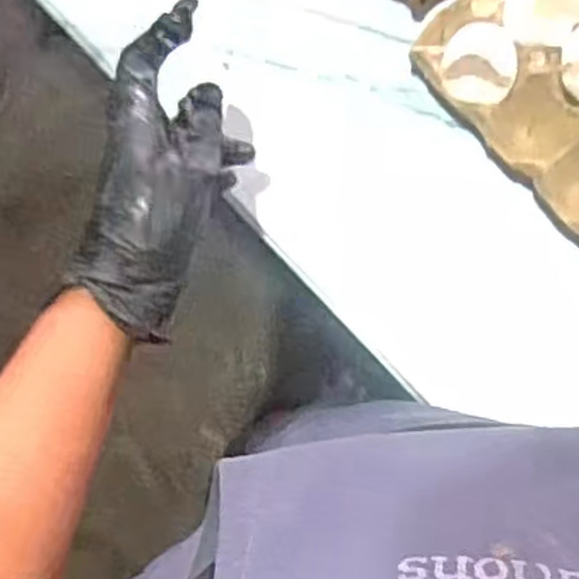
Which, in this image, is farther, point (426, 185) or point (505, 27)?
point (426, 185)

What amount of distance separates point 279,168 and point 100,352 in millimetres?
233

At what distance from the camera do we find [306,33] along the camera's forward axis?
56.7 cm

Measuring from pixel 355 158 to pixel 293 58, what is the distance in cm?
7.9

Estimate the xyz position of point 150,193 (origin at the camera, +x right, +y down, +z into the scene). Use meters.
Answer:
(-0.067, -0.046, 0.411)

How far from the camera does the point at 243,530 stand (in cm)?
19.3

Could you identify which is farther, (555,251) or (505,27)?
(555,251)

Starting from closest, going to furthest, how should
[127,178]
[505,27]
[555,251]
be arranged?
[127,178], [505,27], [555,251]

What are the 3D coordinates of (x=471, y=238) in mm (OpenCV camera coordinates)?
(131, -36, 599)

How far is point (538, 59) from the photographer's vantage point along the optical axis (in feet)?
1.622

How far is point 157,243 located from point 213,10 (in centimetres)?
21.9

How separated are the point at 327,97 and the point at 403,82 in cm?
5.2

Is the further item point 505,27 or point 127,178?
point 505,27

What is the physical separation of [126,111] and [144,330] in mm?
113

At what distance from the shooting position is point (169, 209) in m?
0.408

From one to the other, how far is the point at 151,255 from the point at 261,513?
0.226 meters

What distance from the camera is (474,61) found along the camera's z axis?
492 mm

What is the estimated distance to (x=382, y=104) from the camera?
57.6cm

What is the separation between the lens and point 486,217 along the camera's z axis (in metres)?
0.594

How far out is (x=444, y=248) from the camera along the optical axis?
603 millimetres

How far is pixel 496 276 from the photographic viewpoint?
1.974 ft

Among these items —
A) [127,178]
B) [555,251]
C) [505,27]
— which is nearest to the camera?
[127,178]

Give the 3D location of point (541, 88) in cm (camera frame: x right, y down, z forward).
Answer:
(15.4, -12.2, 50.8)
